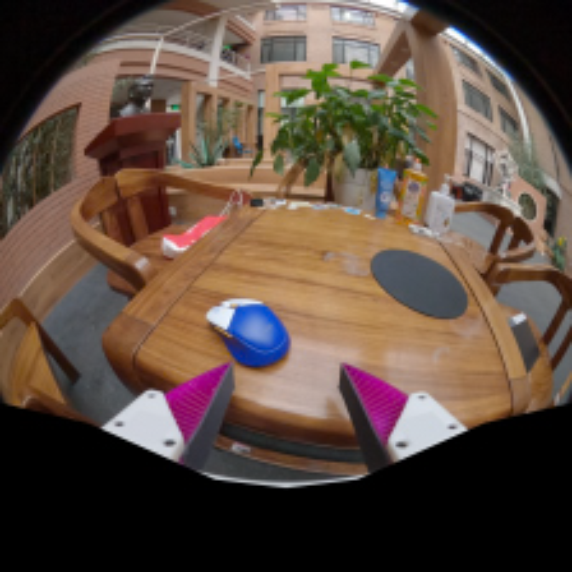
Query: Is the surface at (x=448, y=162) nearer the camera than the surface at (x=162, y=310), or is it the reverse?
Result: surface at (x=162, y=310)
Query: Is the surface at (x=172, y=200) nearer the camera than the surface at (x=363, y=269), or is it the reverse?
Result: surface at (x=363, y=269)
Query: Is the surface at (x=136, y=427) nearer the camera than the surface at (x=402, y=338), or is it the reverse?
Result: surface at (x=136, y=427)
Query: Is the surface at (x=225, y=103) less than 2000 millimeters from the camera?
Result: no
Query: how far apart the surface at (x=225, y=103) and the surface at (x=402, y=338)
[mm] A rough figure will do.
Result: 7398
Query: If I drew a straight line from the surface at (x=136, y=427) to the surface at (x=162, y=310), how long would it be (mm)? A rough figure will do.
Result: 245
